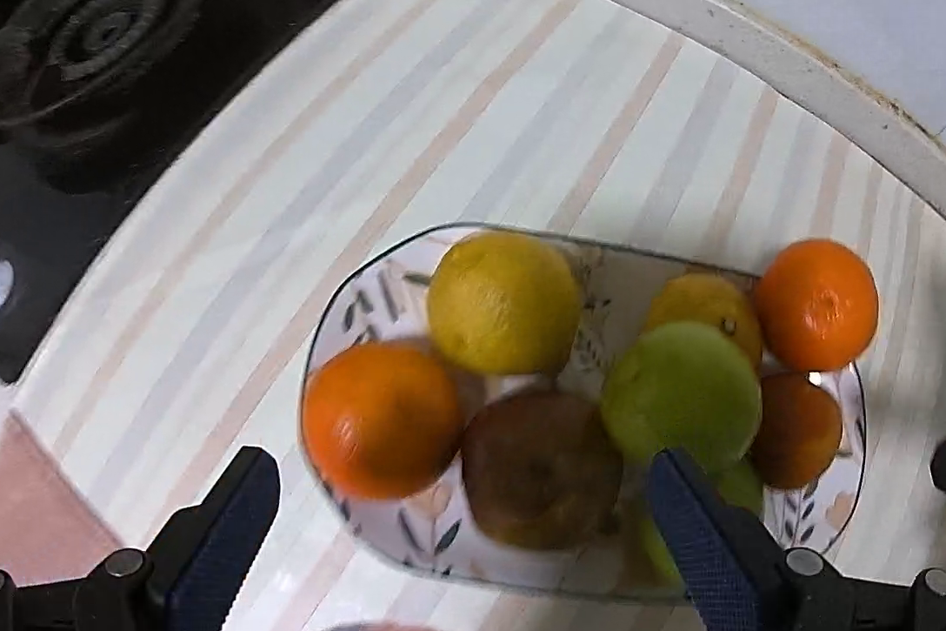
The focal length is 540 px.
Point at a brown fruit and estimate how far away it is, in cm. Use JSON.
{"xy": [541, 465], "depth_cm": 17.8}
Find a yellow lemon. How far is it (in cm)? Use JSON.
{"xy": [502, 296], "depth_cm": 19.8}
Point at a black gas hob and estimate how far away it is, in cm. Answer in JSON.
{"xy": [72, 72], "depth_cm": 29.7}
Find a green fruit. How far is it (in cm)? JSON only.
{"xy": [685, 390], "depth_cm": 15.8}
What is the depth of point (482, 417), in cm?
19.6
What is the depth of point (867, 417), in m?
0.242
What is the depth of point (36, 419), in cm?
24.4
